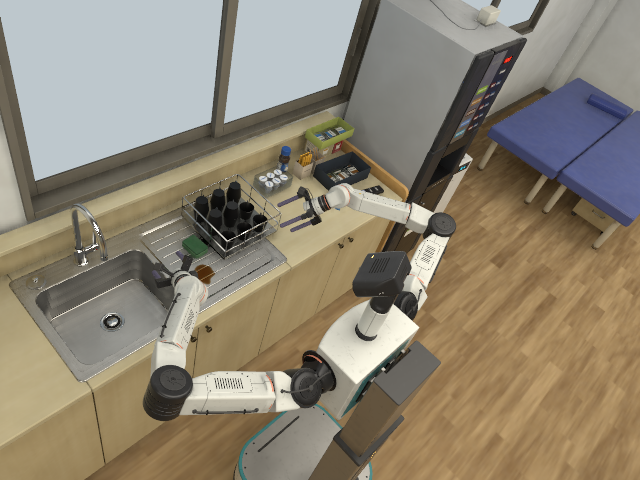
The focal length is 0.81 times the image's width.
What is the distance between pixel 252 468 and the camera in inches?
85.88

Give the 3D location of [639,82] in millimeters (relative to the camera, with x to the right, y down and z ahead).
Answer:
(3384, -1668, 5501)

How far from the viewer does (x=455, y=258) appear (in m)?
3.735

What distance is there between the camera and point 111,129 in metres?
2.005

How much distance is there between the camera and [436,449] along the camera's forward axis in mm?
2711

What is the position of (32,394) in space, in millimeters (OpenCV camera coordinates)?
(-909, 489, 1643)

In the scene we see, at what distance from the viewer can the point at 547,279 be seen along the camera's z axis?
12.513ft

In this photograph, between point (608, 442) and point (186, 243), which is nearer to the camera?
point (186, 243)

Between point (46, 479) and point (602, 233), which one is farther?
point (602, 233)

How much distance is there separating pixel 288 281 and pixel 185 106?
2.903ft

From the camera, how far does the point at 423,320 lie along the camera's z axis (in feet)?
10.753

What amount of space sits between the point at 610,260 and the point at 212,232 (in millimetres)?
3384

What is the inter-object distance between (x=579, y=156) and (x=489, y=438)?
2664 millimetres

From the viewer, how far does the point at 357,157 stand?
279.0 cm

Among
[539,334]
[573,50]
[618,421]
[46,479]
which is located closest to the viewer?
[46,479]

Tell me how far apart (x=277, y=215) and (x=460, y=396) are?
157.2cm

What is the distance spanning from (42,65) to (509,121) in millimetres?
3702

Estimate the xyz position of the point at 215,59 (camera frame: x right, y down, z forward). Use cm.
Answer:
(-43.4, -75.0, 215.8)

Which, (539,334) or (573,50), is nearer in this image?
(539,334)

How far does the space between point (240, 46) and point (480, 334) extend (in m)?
2.264

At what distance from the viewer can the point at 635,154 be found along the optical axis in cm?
449.4

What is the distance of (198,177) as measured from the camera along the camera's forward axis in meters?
2.347

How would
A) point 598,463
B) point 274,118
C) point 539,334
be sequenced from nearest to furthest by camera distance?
1. point 274,118
2. point 598,463
3. point 539,334
